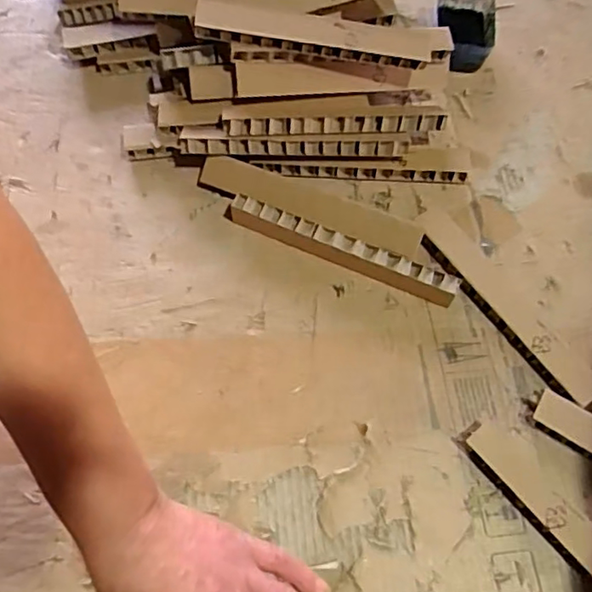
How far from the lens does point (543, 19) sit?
26.19 inches

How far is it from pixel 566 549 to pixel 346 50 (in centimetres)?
43.1

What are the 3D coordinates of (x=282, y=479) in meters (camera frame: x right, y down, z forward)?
(-0.010, 0.136, 0.433)

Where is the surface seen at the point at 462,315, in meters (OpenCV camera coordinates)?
(0.141, 0.016, 0.495)

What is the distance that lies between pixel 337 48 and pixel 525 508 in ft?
1.320

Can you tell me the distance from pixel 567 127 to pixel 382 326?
1.000 feet

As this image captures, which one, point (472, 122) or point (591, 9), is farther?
point (591, 9)

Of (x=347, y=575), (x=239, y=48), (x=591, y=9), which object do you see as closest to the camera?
(x=347, y=575)

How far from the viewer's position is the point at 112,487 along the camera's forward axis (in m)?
0.339

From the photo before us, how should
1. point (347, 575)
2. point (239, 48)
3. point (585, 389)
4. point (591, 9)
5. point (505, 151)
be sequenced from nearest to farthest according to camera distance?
1. point (347, 575)
2. point (585, 389)
3. point (239, 48)
4. point (505, 151)
5. point (591, 9)

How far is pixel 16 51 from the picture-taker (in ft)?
1.946

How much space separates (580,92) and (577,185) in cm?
13.1

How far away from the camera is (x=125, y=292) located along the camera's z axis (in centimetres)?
49.5

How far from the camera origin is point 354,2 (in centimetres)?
55.9

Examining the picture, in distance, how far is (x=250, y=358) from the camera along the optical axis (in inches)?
18.53

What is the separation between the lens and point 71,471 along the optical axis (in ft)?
1.087

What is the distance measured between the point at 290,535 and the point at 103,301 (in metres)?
0.242

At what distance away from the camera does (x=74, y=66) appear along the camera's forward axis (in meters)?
0.592

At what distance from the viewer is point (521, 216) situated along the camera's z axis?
54.3 centimetres

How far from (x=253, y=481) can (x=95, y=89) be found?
0.412 meters

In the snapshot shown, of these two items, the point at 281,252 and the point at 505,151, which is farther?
the point at 505,151

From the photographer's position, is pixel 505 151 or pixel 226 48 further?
pixel 505 151

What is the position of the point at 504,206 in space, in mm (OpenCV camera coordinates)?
(196, -84, 548)
